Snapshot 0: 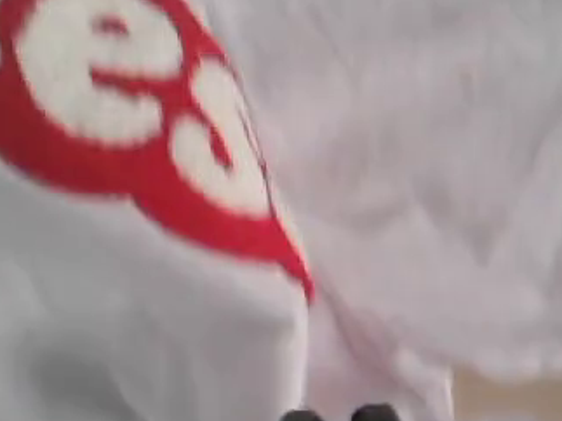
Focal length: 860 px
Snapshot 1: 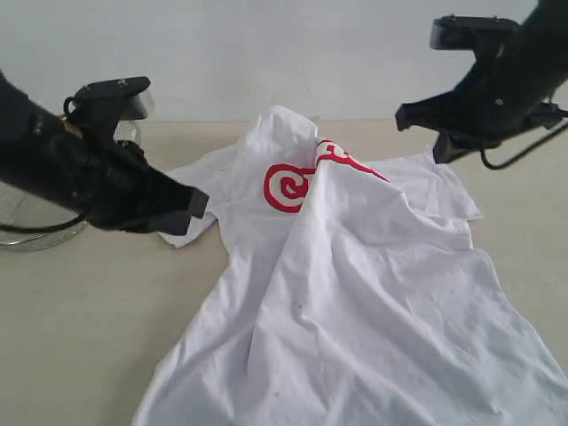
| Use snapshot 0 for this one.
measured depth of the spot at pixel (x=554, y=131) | 26.6 centimetres. |
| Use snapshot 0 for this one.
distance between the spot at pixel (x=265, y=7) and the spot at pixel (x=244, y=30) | 1.0 centimetres. |
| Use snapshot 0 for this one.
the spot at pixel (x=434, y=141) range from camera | 27.0 centimetres. |
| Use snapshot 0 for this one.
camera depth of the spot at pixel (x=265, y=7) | 28.6 centimetres. |
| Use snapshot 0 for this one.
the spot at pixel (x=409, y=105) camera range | 27.3 centimetres. |
